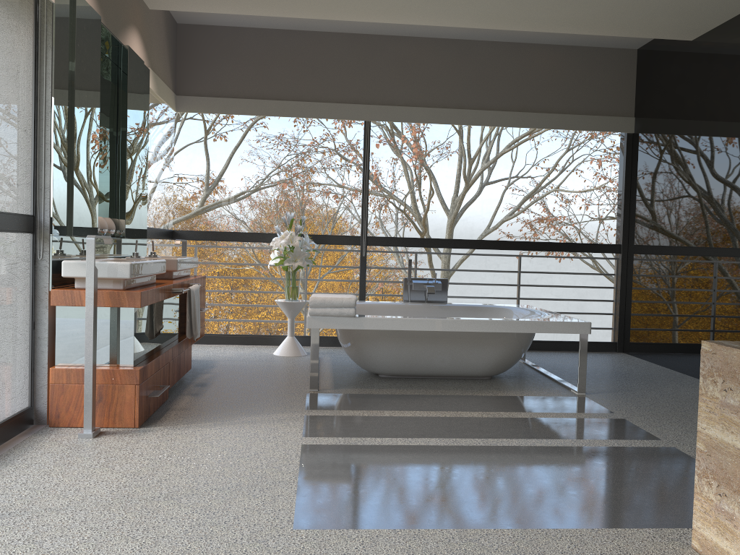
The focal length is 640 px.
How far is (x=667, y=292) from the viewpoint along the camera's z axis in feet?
18.5

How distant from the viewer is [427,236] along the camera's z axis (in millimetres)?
19162

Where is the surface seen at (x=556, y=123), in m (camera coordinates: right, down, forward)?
(1.82, -1.44, 6.25)

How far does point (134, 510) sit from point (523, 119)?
5.12 meters

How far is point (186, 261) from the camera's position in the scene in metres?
4.67

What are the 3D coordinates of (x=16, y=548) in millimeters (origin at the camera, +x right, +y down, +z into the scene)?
(-1099, 863, 1991)

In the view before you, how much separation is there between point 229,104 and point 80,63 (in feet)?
8.20

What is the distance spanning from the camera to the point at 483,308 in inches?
217

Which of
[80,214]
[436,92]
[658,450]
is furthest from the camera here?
[436,92]

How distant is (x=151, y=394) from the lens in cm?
352

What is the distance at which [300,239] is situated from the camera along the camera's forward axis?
554cm

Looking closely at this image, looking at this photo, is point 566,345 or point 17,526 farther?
point 566,345

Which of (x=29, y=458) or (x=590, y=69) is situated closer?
(x=29, y=458)

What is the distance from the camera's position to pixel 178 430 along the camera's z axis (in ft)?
10.8

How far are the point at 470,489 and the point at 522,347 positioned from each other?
7.43ft

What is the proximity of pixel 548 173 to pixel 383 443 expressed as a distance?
17138mm

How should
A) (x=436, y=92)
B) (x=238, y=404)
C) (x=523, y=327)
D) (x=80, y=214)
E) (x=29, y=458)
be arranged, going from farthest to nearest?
1. (x=436, y=92)
2. (x=523, y=327)
3. (x=238, y=404)
4. (x=80, y=214)
5. (x=29, y=458)

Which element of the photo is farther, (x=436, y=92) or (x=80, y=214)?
(x=436, y=92)

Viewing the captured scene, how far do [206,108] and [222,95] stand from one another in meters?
0.19

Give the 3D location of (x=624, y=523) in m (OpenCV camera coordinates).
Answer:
(0.92, 0.91, 2.32)

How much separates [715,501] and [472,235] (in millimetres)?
6042

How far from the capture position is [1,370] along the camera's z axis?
15.6ft

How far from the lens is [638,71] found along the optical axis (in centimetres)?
626
